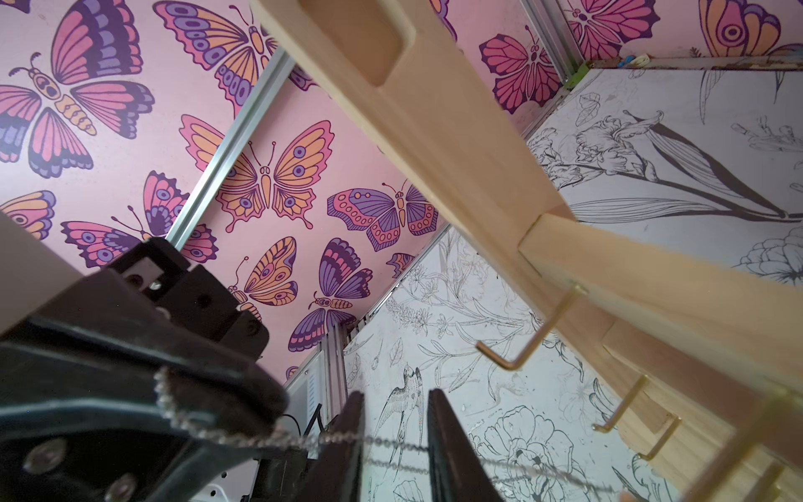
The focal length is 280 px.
1. Does the gold hook at 642,380 lie closer than 18 cm to the tips of the claw?
Yes
